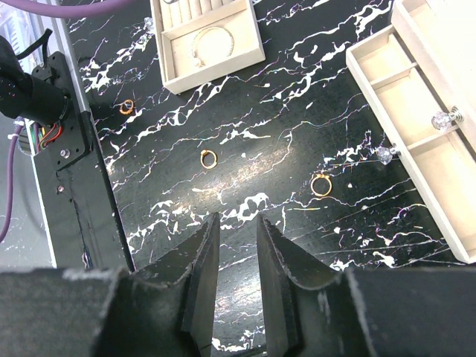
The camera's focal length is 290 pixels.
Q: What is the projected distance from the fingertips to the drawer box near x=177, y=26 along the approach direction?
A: 32.9 cm
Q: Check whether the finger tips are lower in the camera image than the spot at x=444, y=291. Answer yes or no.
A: no
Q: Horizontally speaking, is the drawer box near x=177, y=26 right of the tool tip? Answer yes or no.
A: no
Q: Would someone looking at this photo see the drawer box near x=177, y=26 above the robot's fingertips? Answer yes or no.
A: yes
